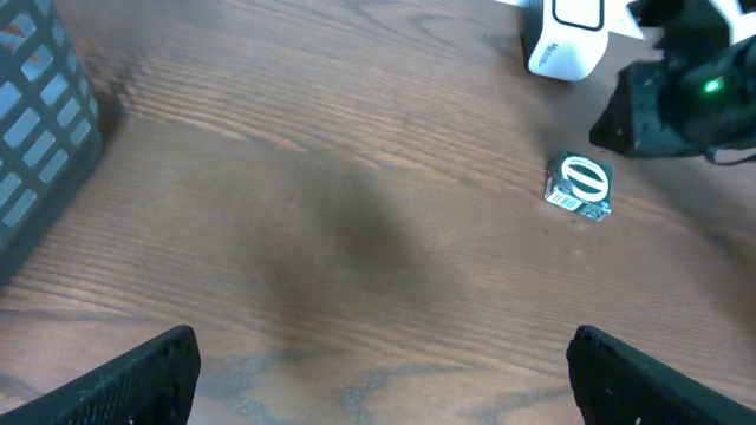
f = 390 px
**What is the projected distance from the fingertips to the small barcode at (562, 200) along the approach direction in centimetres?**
30.3 centimeters

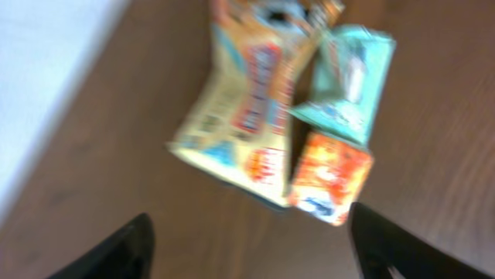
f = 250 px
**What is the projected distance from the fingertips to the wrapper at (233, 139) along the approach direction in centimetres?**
15.0 centimeters

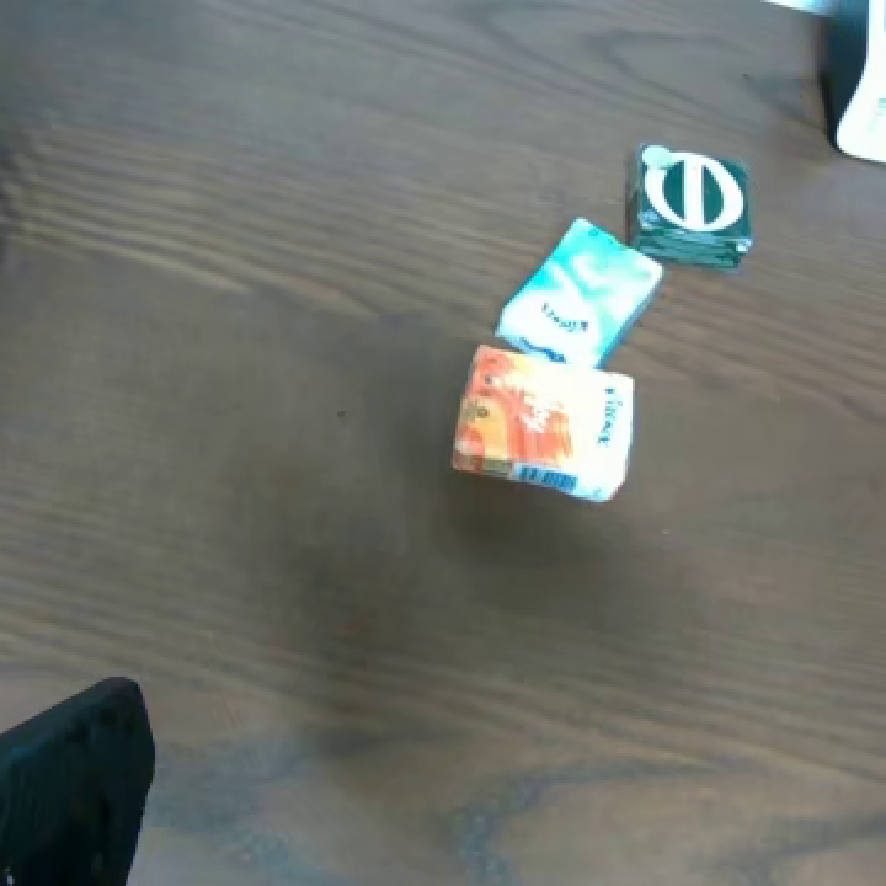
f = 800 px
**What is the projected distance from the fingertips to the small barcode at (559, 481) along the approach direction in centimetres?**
23.4 centimeters

